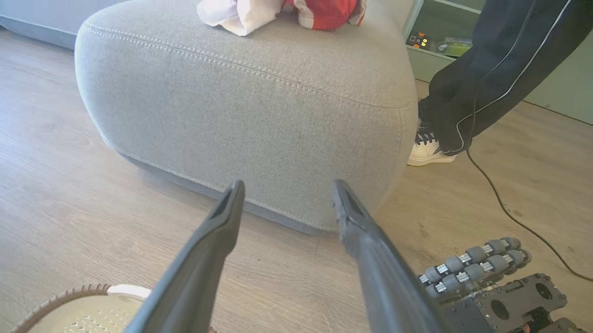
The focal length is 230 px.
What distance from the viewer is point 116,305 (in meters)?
0.248

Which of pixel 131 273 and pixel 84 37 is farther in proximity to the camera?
pixel 131 273

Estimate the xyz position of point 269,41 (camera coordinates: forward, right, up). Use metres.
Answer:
(0.298, -0.033, 0.157)

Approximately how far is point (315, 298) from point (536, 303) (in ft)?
1.080

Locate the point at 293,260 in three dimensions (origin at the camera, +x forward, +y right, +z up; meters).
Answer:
(0.457, -0.002, -0.203)

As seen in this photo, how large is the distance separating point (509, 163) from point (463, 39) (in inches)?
34.19

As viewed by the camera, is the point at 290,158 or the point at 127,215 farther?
the point at 127,215

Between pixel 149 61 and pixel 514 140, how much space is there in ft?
4.765

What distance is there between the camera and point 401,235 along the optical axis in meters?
0.559

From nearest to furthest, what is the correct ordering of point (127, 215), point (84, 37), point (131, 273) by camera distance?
1. point (84, 37)
2. point (131, 273)
3. point (127, 215)

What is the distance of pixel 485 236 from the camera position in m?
0.603

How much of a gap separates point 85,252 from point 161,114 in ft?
1.007

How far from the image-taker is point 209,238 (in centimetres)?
7.5

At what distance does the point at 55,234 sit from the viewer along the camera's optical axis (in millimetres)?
409

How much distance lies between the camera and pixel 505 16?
503mm

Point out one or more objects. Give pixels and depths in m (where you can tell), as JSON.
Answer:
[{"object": "green shelf", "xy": [437, 37], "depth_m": 1.353}, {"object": "thin cable", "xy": [499, 198]}]

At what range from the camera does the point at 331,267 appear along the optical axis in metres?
0.461

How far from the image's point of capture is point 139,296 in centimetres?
22.7
